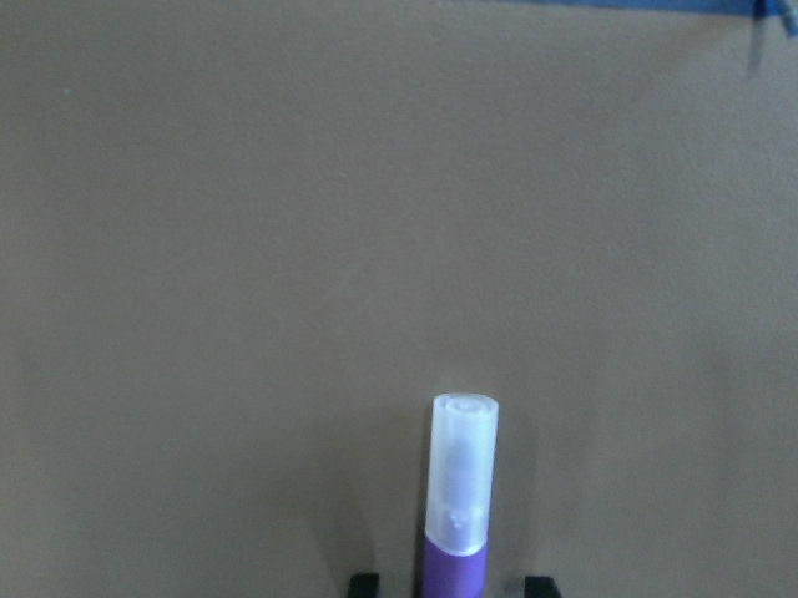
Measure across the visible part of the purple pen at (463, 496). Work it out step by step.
Real size ≈ 1.5 cm
Opposite edges: (428, 494), (489, 499)
Apparent size = √((489 − 428)² + (499 − 494)²) = 61 px
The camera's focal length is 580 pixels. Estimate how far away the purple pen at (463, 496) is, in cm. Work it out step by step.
Depth = focal length × real size / apparent size = 580 × 1.5 / 61 = 14.3 cm
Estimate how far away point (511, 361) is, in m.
0.144
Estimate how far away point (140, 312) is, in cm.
13.7
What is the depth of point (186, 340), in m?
0.139
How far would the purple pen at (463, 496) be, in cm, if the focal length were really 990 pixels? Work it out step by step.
Depth = focal length × real size / apparent size = 990 × 1.5 / 61 = 24.3 cm
